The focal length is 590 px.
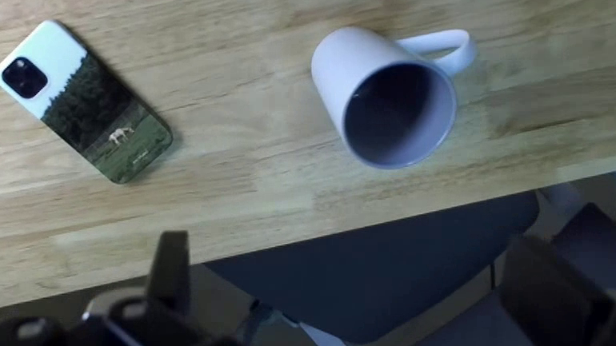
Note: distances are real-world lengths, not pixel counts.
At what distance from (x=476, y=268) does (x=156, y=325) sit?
0.950 m

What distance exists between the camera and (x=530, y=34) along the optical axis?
561 millimetres

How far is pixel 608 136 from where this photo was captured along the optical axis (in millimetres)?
634

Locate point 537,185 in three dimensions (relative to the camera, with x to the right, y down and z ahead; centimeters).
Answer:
(23.6, 1.4, 64.4)

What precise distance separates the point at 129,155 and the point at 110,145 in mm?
19

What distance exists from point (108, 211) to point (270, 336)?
26.53 inches

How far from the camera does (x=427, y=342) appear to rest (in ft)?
3.007

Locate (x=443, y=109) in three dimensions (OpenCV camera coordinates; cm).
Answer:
(9.7, -4.6, 44.3)

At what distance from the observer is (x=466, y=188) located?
62.6cm

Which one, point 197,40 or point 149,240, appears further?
point 149,240

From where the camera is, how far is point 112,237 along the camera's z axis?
1.846ft

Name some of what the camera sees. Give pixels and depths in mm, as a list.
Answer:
- white cylindrical ceramic mug [385, 97]: 523 mm

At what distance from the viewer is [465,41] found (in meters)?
0.442

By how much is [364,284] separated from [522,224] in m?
0.267

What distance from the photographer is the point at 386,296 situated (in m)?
0.990

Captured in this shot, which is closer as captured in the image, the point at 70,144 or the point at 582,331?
the point at 582,331

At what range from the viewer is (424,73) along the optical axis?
45.5 centimetres

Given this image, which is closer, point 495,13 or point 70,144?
point 70,144
